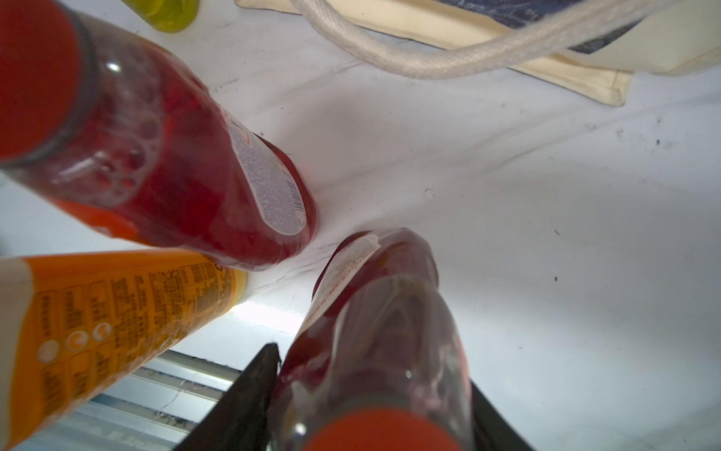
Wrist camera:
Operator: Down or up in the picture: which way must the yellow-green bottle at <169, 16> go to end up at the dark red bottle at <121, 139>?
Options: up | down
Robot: down
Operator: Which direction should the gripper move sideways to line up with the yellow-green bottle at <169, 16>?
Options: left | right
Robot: left
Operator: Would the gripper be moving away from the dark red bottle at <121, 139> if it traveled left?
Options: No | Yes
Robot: No
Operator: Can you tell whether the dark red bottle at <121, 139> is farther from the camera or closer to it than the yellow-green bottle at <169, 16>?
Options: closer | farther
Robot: closer
